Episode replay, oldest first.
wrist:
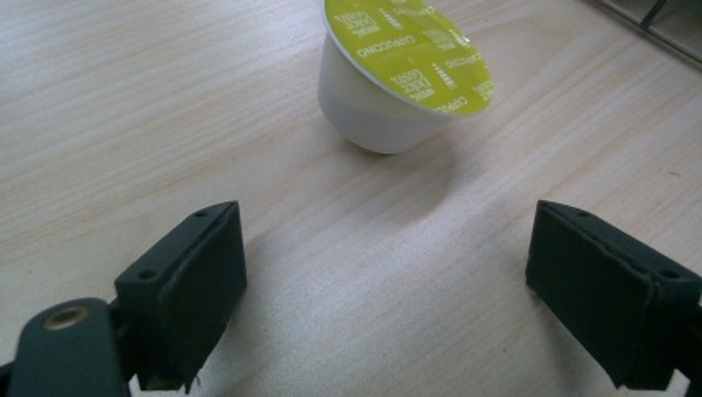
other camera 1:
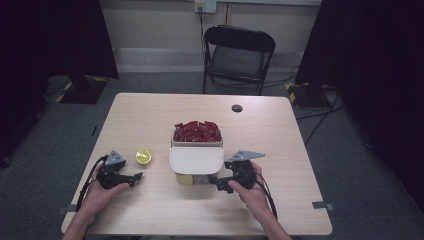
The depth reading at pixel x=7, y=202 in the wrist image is 11.2 centimeters.
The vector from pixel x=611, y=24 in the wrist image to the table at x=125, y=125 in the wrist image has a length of 20.2 centimeters.
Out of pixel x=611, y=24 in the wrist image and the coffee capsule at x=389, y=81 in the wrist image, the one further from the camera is pixel x=611, y=24 in the wrist image.
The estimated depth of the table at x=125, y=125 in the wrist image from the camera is 12.7 centimeters.
